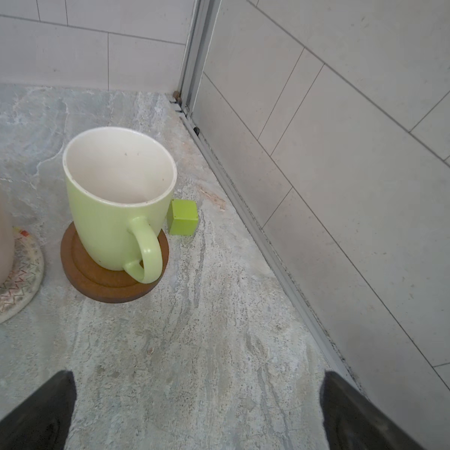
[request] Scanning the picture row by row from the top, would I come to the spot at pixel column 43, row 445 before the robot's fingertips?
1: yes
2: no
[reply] 2: no
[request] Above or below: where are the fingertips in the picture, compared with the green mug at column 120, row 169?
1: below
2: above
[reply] 1: below
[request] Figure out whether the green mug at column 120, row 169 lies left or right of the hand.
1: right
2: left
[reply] 2: left
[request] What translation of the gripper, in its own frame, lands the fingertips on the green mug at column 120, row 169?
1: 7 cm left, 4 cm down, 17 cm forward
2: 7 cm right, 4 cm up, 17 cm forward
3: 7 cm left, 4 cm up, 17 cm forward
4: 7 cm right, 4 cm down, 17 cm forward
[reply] 3: 7 cm left, 4 cm up, 17 cm forward
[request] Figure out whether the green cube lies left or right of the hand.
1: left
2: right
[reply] 1: left
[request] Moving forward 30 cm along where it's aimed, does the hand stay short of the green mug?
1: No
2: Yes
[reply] 1: No
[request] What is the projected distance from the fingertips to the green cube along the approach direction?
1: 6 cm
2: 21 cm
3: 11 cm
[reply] 2: 21 cm
